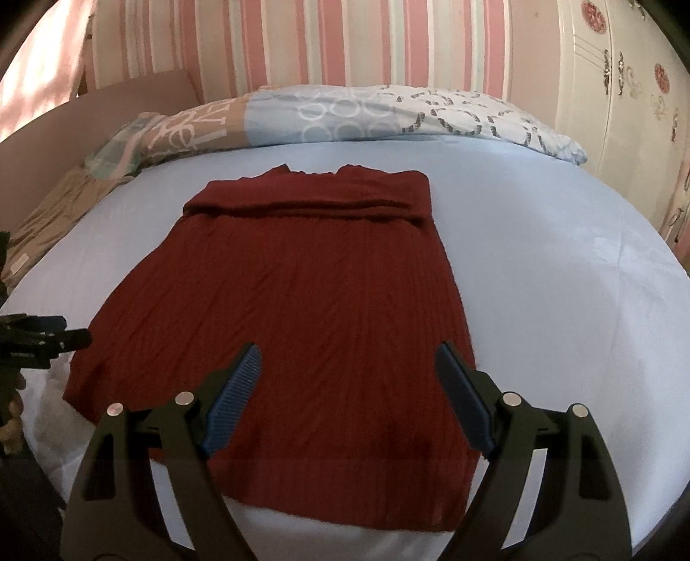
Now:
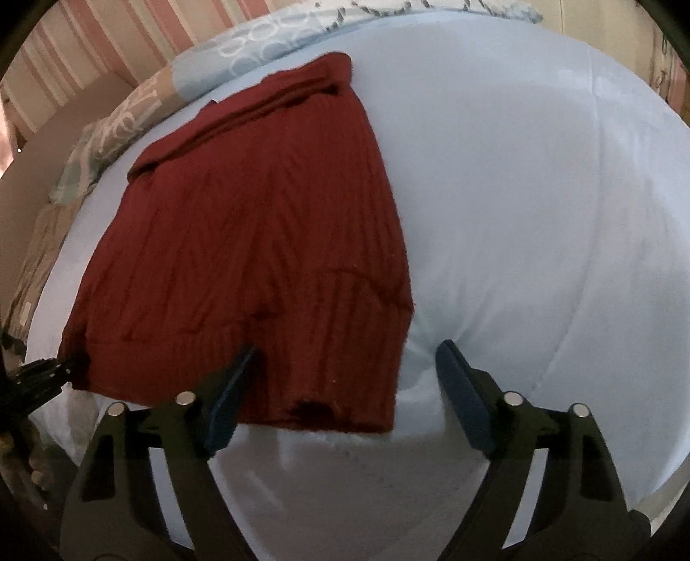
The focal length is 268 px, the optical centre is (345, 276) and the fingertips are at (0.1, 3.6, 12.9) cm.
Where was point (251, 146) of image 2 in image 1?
[333, 251]
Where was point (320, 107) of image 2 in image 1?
[406, 238]
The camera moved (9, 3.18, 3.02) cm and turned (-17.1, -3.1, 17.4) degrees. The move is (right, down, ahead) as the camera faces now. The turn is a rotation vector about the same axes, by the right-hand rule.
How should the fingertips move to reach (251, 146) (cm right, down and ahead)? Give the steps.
Same point in image 1: (333, 251)
Lens distortion: too large to triangulate
Depth by eye: about 24.3 cm
Right of the camera: about -9.7 cm
Down from the camera: about -13.5 cm
From the fingertips = (right, down, depth) - fingertips = (-9.7, -13.5, 24.3) - (0.1, 3.6, 12.9) = (-9.8, -17.1, 11.4) cm
Is that point where the fingertips would close? no
